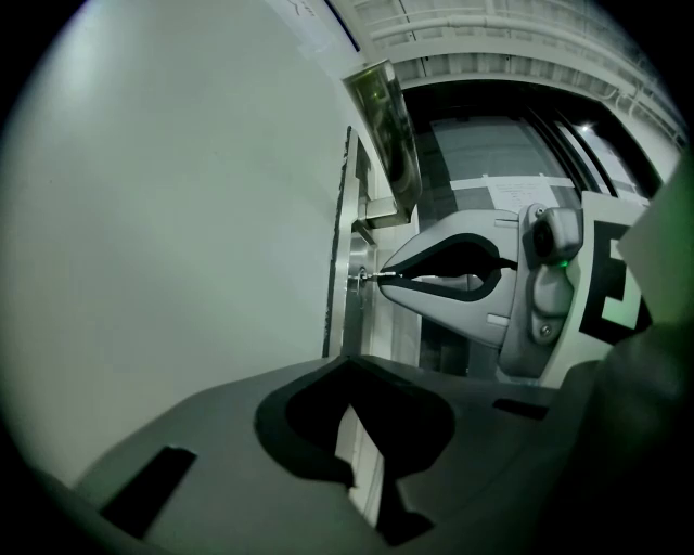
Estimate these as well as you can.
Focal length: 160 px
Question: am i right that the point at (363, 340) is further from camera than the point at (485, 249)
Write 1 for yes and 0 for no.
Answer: 1

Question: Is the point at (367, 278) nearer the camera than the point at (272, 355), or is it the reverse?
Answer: point at (272, 355)

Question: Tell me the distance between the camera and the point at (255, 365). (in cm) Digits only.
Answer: 6.8

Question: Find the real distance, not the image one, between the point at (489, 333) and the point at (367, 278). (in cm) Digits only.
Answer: 10.8

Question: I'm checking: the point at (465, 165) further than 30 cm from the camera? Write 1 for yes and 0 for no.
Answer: 1

